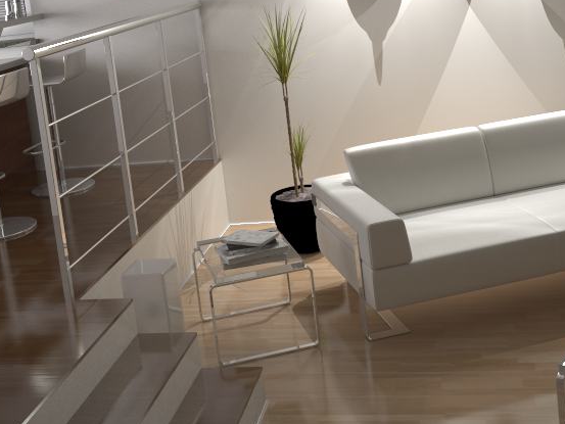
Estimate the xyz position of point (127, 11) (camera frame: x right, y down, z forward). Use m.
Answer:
(-1.02, -1.30, 5.72)

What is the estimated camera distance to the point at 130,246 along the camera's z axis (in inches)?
171

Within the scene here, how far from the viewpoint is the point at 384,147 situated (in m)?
4.51

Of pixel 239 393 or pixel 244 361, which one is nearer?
pixel 239 393

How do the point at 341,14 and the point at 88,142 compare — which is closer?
the point at 341,14

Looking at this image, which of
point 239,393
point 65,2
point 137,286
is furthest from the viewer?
point 65,2

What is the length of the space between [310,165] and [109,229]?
1.61 meters

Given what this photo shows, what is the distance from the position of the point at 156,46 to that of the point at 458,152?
2.22 meters

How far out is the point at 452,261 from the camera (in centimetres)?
397

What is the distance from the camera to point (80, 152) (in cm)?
609

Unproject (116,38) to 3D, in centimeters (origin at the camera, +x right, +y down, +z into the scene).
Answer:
(-109, -113, 579)

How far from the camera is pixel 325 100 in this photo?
5.65 metres

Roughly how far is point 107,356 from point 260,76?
267 cm

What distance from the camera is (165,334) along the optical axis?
3.71 metres

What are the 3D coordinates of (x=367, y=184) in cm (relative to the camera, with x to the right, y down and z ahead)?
(42, -14, 447)

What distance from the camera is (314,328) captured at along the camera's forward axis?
14.2ft

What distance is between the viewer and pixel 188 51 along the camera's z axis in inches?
225

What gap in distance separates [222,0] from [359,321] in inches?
91.9

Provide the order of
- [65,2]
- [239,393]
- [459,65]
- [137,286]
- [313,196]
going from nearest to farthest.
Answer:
[239,393] → [137,286] → [313,196] → [459,65] → [65,2]

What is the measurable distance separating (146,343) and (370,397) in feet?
2.95

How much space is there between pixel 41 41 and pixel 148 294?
2703 millimetres

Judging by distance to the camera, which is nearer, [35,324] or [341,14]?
[35,324]

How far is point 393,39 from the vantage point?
544 centimetres
